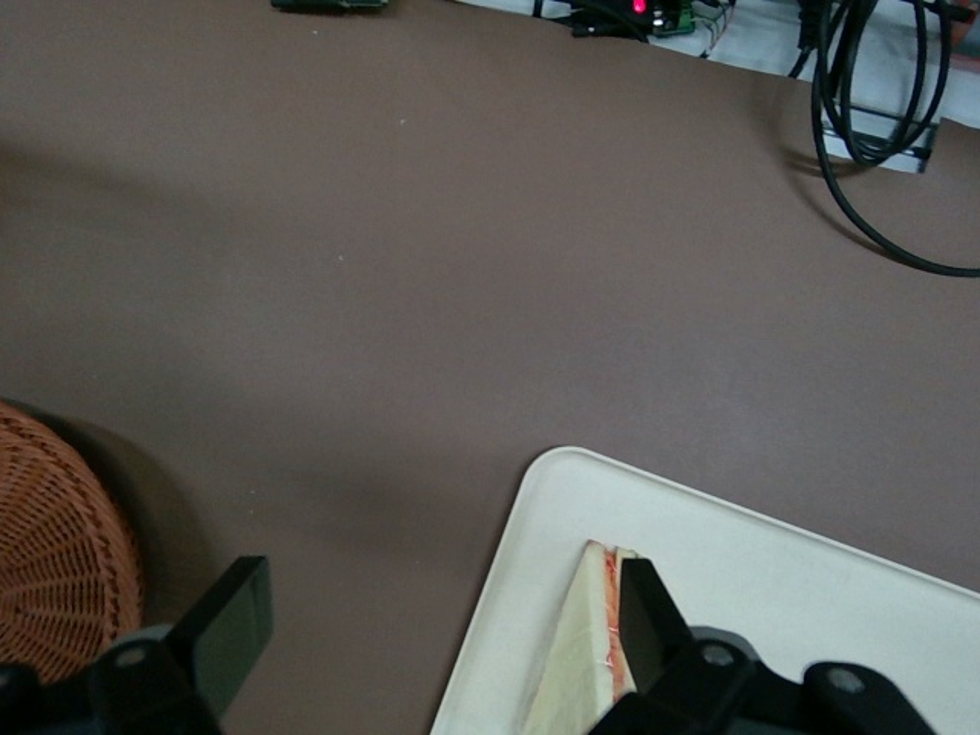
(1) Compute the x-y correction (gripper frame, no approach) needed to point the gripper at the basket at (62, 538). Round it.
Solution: Left: 12 inches, then down: 4 inches
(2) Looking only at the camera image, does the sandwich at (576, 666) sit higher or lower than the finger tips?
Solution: Lower
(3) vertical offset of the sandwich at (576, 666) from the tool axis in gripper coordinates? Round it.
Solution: Down: 7 inches
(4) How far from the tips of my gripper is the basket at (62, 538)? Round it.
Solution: About 16 inches
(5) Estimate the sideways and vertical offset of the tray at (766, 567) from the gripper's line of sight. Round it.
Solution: Right: 8 inches, then down: 5 inches
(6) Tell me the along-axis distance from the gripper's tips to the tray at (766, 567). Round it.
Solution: About 9 inches
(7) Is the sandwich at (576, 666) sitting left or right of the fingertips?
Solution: Right
